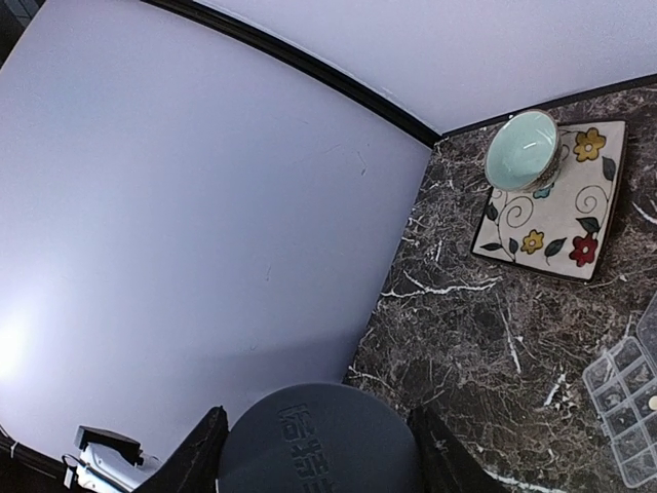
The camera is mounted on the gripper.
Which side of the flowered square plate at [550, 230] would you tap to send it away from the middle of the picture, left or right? Left.
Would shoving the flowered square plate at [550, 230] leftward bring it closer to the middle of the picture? Yes.
